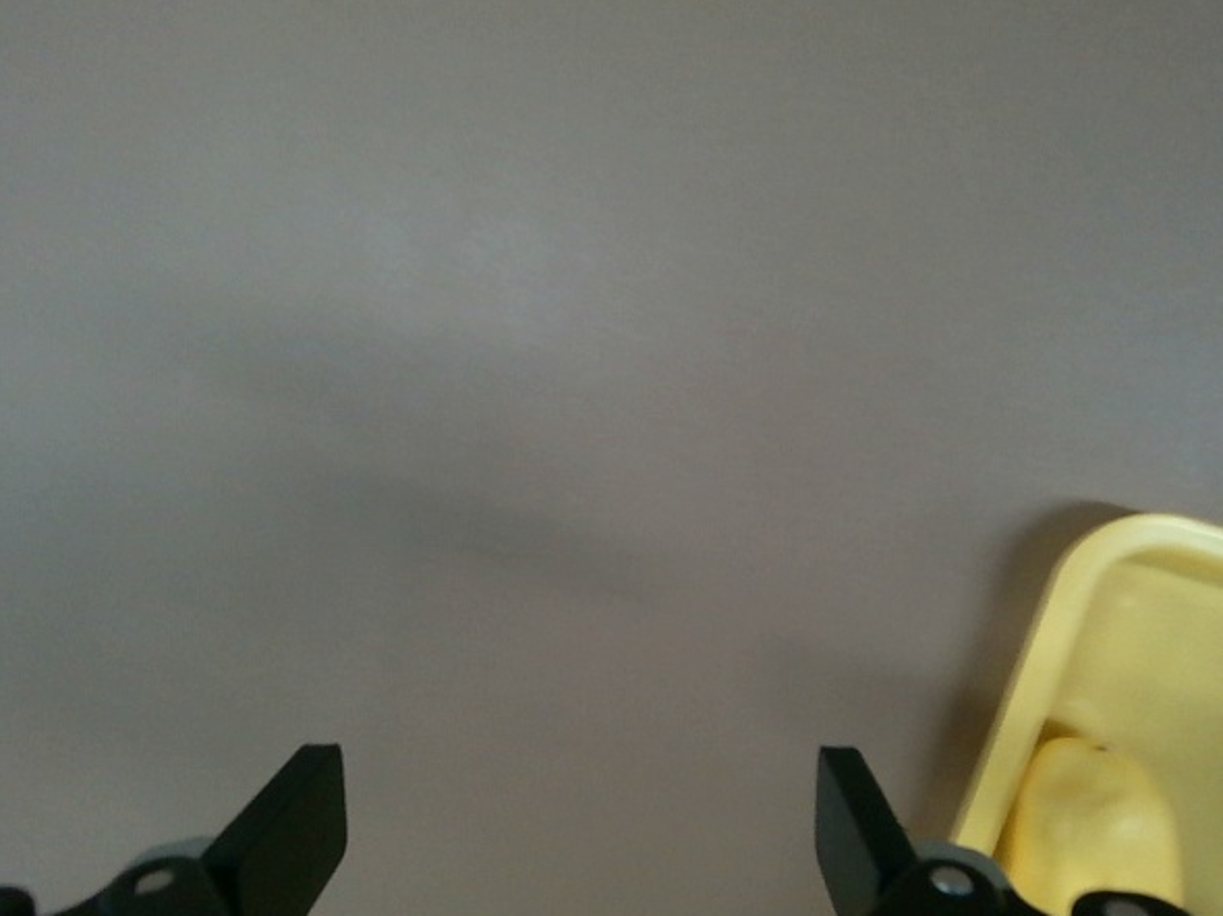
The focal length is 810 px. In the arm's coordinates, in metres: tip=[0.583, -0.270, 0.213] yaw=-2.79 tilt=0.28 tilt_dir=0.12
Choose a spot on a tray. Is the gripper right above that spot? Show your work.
Tray: at (1143, 587)
Where the gripper would land: (733, 619)
Offset right in the picture ≈ 0.165 m
Offset up in the picture ≈ 0.017 m
Picture right, in the arm's axes = (cos(yaw), sin(yaw)) = (cos(-2.79), sin(-2.79)) = (-0.939, -0.344)
Picture up, in the arm's axes = (-sin(yaw), cos(yaw)) = (0.344, -0.939)
Move = offset right × picture right + offset up × picture up = 0.165 × (-0.939, -0.344) + 0.017 × (0.344, -0.939) = (-0.149, -0.073) m
New position = tip + move = (0.583, -0.270) + (-0.149, -0.073) = (0.434, -0.343) m
Distance to move = √((-0.149)² + (-0.073)²) = 0.166 m
Lined up (within 0.02 m)? 0.166 ≥ 0.02, so no
